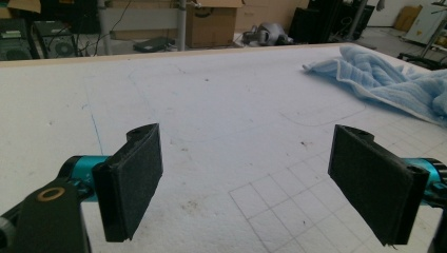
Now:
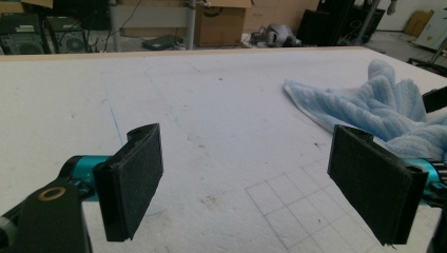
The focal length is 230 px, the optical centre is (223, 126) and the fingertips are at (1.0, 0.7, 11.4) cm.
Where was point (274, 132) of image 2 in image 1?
[260, 132]
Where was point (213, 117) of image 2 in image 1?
[198, 119]
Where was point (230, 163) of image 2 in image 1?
[213, 166]
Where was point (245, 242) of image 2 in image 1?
[226, 248]
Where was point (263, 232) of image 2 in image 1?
[245, 237]
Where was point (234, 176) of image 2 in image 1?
[217, 179]
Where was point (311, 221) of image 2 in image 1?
[296, 223]
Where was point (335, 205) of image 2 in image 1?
[321, 205]
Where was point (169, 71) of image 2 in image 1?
[154, 73]
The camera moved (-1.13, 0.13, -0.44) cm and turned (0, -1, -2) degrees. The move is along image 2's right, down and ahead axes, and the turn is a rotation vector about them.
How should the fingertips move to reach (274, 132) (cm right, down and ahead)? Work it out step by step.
Same point in image 1: (260, 132)
Lens distortion: small
Corrected for the turn = (260, 132) rotated by (0, 1, 2) degrees = (264, 133)
Disparity in x = 264 - 274 = -10 px
Pixels from centre = 264 - 223 = 41 px
Depth = (focal length * move right - pixels from centre * move ahead) / disparity = (230 * (-1.13) - 41 * (-0.44)) / (-10) = (-259.9 - (-18.04)) / (-10) = -241.86 / (-10) = 24.2 cm
Right of the camera = (x - centre x) * depth / focal length = (274 - 223) * 24.2 / 230 = 5.4 cm
Down from the camera = (y - centre y) * depth / focal length = (132 - 126) * 24.2 / 230 = 0.6 cm
Offset = (right, down, depth) - fingertips = (5.4, 0.6, 24.2) - (1.0, 0.7, 11.4) = (4.4, -0.1, 12.8) cm
If I closed now, would that point be between the fingertips? no
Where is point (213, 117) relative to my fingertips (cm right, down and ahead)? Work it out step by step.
Same point in image 1: (198, 119)
Lens distortion: small
Corrected for the turn = (198, 119) rotated by (0, 1, 2) degrees = (202, 118)
Disparity in x = 202 - 213 = -11 px
Pixels from centre = 202 - 223 = -21 px
Depth = (focal length * move right - pixels from centre * move ahead) / disparity = (230 * (-1.13) - (-21) * (-0.44)) / (-11) = (-259.9 - 9.24) / (-11) = -269.14 / (-11) = 24.5 cm
Right of the camera = (x - centre x) * depth / focal length = (213 - 223) * 24.5 / 230 = -1.1 cm
Down from the camera = (y - centre y) * depth / focal length = (117 - 126) * 24.5 / 230 = -1.0 cm
Offset = (right, down, depth) - fingertips = (-1.1, -1.0, 24.5) - (1.0, 0.7, 11.4) = (-2.1, -1.7, 13.1) cm
If I closed now, would that point be between the fingertips? no
